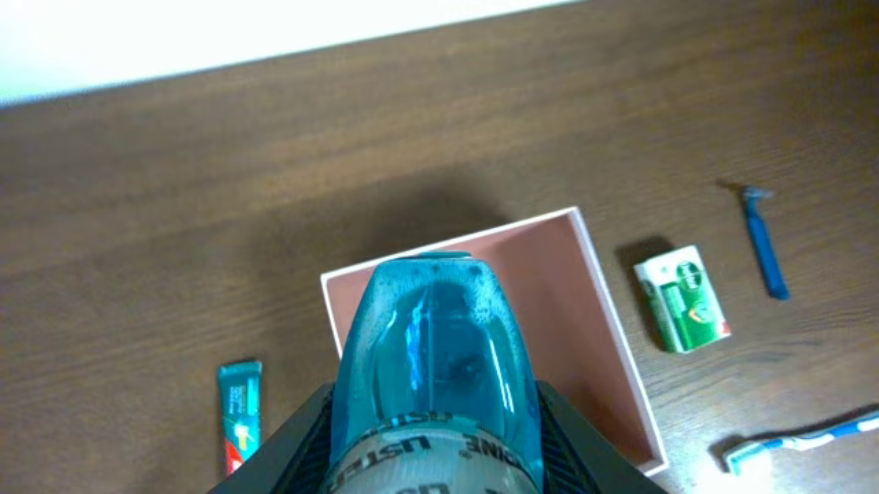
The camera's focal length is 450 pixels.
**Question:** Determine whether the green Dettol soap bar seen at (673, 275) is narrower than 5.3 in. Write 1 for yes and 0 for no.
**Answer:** 1

